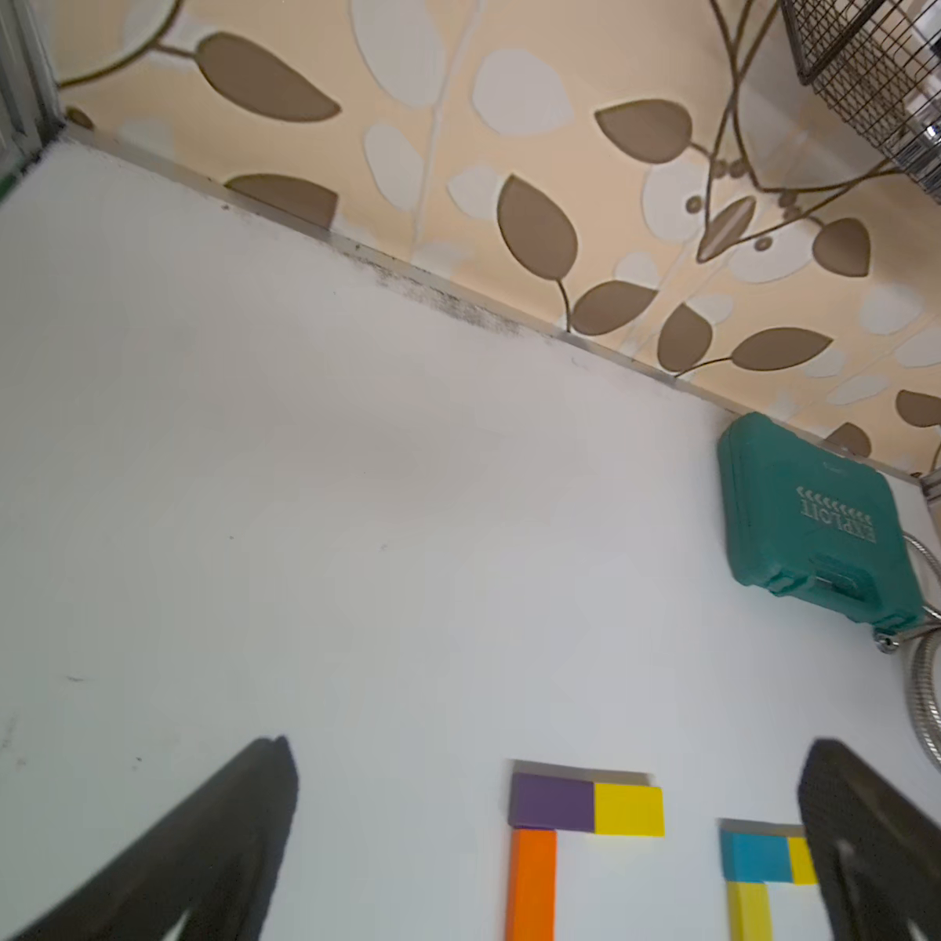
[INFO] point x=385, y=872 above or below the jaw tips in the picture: Below
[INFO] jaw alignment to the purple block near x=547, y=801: Left by 0.1 cm / down by 26.6 cm
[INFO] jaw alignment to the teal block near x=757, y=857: Right by 16.3 cm / down by 35.1 cm
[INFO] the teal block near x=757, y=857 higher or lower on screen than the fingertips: Lower
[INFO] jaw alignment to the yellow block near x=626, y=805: Right by 5.6 cm / down by 29.0 cm
